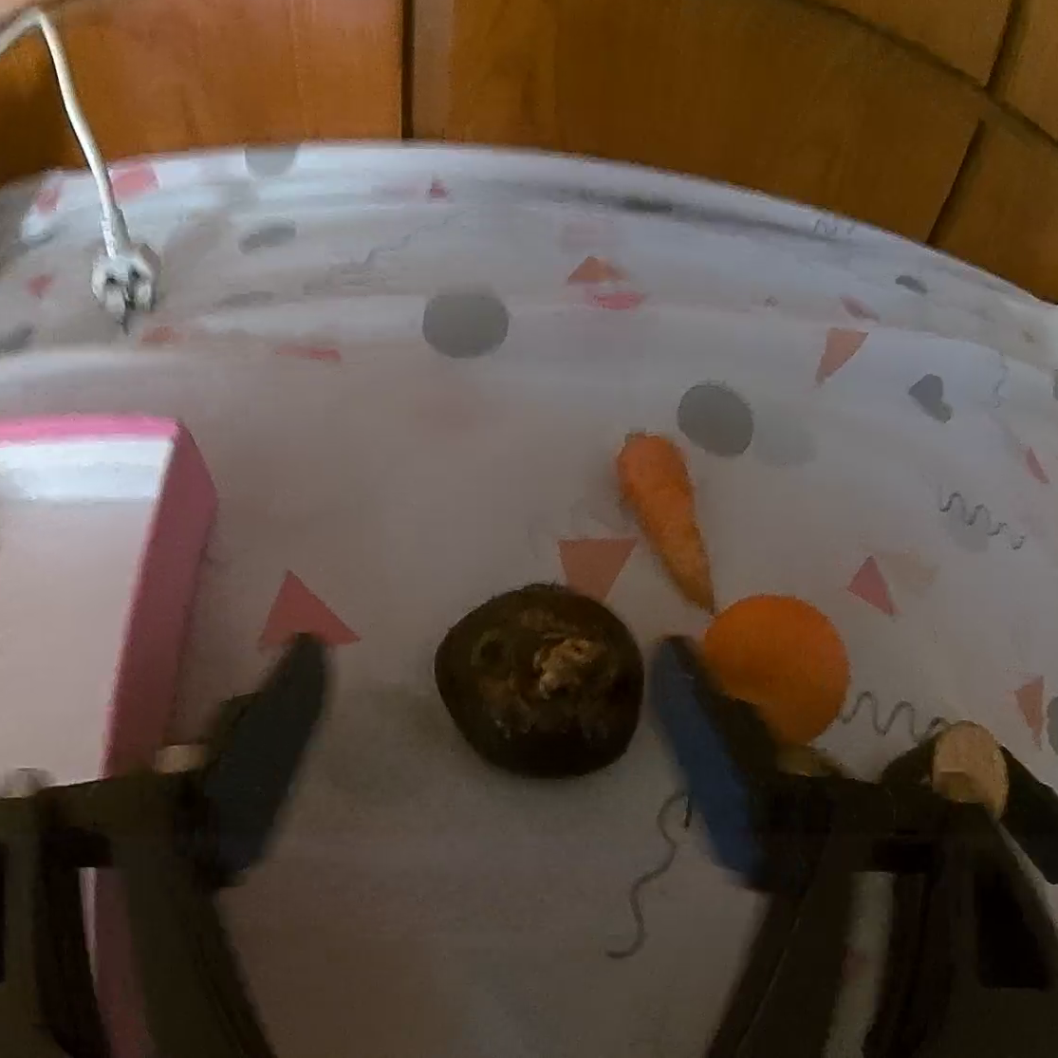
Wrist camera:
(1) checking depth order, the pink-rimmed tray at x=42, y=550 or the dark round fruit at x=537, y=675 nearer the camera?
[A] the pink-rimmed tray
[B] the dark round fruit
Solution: [B]
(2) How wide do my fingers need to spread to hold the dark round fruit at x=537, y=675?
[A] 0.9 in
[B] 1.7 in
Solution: [B]
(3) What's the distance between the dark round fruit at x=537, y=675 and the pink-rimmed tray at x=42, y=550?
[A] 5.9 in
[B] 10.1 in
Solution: [A]
